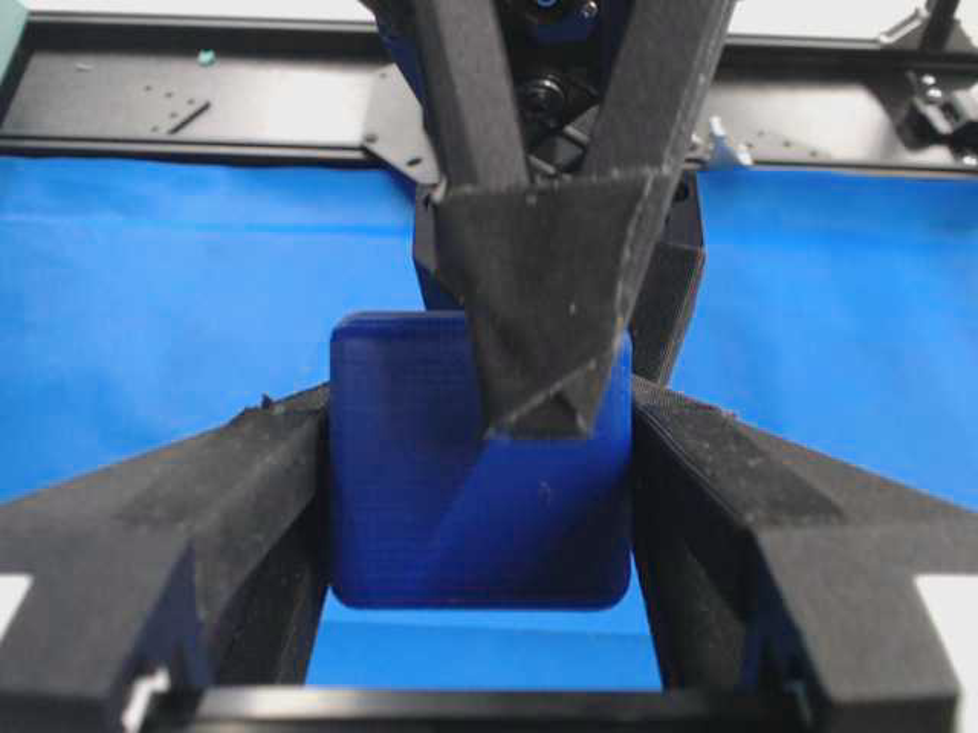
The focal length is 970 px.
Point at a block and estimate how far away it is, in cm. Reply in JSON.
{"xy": [460, 489], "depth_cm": 13.2}
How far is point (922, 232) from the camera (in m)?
0.60
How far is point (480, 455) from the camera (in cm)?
13.1
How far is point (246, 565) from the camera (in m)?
0.11
